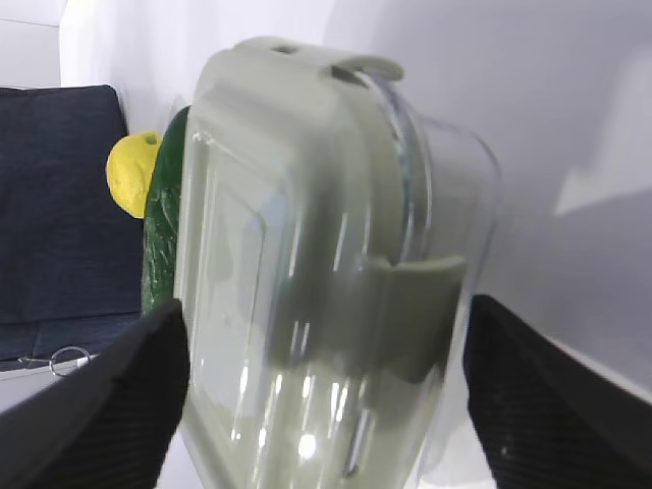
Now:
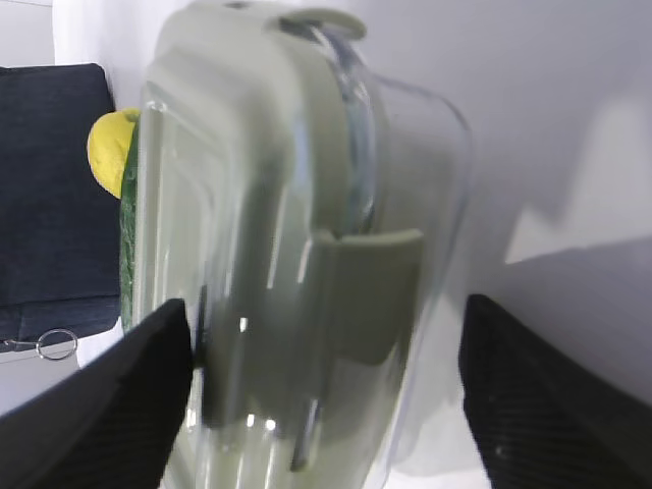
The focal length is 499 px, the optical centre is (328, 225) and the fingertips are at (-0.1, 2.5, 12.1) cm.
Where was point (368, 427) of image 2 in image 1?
[409, 437]
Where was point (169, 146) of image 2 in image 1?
[215, 175]
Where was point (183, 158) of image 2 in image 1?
[230, 186]
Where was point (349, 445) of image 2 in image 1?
[394, 454]
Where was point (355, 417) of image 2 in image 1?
[399, 427]
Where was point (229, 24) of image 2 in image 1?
[280, 69]
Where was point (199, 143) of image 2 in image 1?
[249, 174]
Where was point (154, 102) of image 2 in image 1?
[199, 134]
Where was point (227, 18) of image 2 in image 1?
[277, 63]
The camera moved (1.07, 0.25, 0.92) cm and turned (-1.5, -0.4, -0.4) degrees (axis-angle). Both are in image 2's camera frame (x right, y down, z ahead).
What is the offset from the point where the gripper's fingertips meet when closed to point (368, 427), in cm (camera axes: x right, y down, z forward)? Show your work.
In image 1: (409, 437)
Lens distortion: small
With the camera's turn undone = (409, 437) rotated by (1.5, 0.4, 0.4) degrees = (410, 423)
Shift in x = 410 − 368 = 42 px
Pixels from centre = 410 − 328 = 82 px
Depth = (focal length × move right − pixels from centre × move ahead) ÷ shift = (499 × 1.07 − 82 × 0.92) ÷ 42 = (533.93 − 75.44) ÷ 42 = 458.49 ÷ 42 = 10.9 cm
Right of the camera = (x − centre x) × depth ÷ focal length = (368 − 328) × 10.9 ÷ 499 = 0.9 cm
Down from the camera = (y − centre y) × depth ÷ focal length = (427 − 225) × 10.9 ÷ 499 = 4.4 cm
From the fingertips = (right, down, depth) − fingertips = (0.9, 4.4, 10.9) − (-0.1, 2.5, 12.1) = (1.0, 1.9, -1.2) cm
Between the fingers? maybe
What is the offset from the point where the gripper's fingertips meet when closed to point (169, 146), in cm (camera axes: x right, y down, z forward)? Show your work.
In image 1: (215, 175)
Lens distortion: small
With the camera's turn undone = (215, 175) rotated by (1.5, 0.4, 0.4) degrees = (219, 161)
Shift in x = 219 − 169 = 50 px
Pixels from centre = 219 − 328 = -109 px
Depth = (focal length × move right − pixels from centre × move ahead) ÷ shift = (499 × 1.07 − (-109) × 0.92) ÷ 50 = (533.93 − (-100.28)) ÷ 50 = 634.21 ÷ 50 = 12.7 cm
Right of the camera = (x − centre x) × depth ÷ focal length = (169 − 328) × 12.7 ÷ 499 = -4.0 cm
Down from the camera = (y − centre y) × depth ÷ focal length = (146 − 225) × 12.7 ÷ 499 = -2.0 cm
From the fingertips = (right, down, depth) − fingertips = (-4.0, -2.0, 12.7) − (-0.1, 2.5, 12.1) = (-3.9, -4.5, 0.6) cm
Between the fingers? no
